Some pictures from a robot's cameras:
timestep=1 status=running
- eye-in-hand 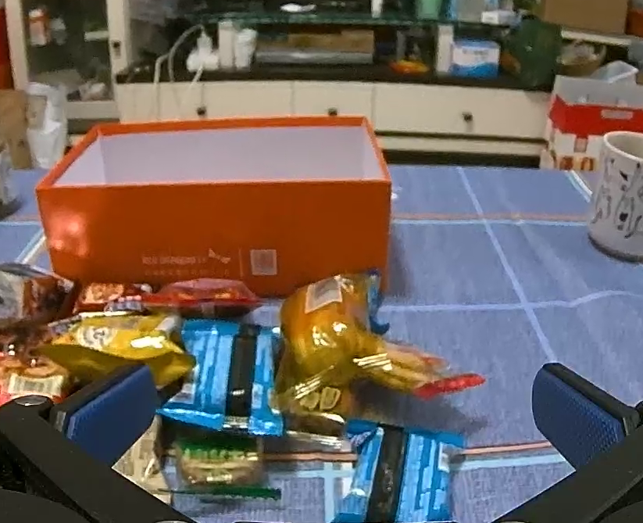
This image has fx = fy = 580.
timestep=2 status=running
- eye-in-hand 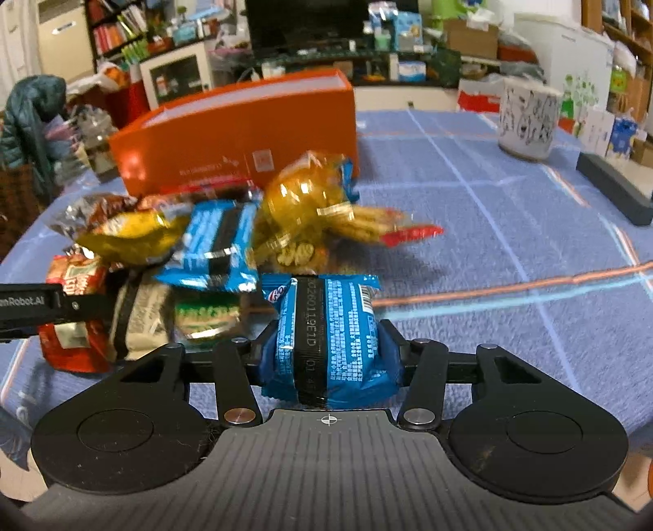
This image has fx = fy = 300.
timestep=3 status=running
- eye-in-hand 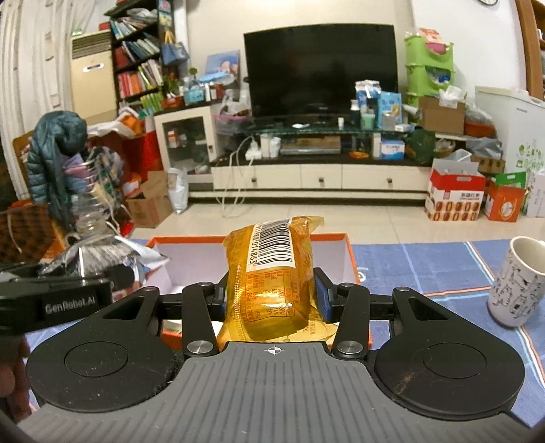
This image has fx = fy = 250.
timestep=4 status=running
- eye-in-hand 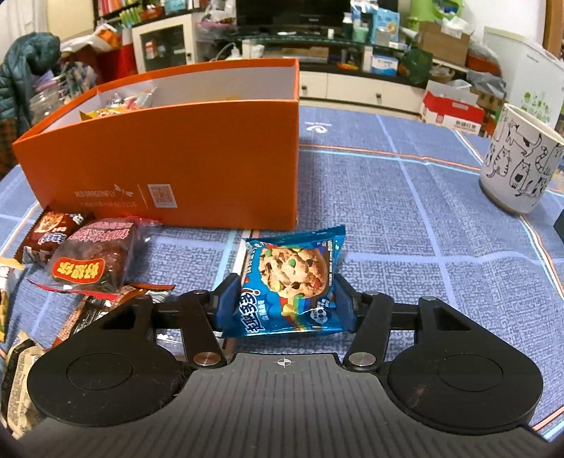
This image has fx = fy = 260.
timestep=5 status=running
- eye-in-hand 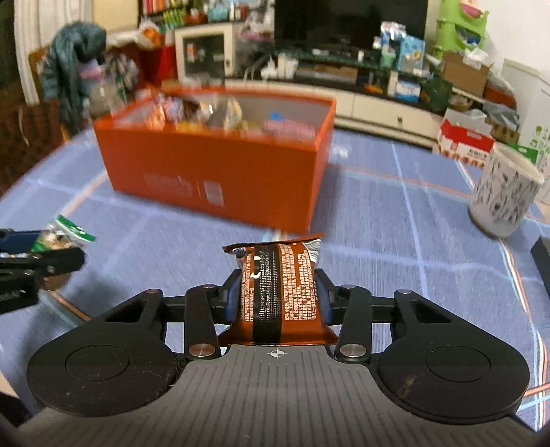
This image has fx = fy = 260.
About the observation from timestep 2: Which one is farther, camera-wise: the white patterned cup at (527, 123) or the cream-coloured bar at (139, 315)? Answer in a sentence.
That's the white patterned cup.
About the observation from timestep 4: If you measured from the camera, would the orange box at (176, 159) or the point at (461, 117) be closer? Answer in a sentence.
The orange box at (176, 159) is the nearer one.
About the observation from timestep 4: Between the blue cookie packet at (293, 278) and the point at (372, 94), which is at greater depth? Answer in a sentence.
The point at (372, 94) is the farther one.
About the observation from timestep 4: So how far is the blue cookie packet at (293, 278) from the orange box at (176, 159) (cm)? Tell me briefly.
Somewhere around 10.5cm.
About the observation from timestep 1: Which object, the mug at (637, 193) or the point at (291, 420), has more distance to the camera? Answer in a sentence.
The mug at (637, 193) is the more distant one.
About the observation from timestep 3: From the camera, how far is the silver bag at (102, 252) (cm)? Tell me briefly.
Estimated at 17.6cm.
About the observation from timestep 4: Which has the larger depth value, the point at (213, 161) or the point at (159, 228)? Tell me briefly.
Probably the point at (159, 228).
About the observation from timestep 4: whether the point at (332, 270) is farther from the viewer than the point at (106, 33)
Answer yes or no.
no
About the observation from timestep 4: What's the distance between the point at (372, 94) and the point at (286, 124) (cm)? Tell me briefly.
Around 134.2cm, point to point.
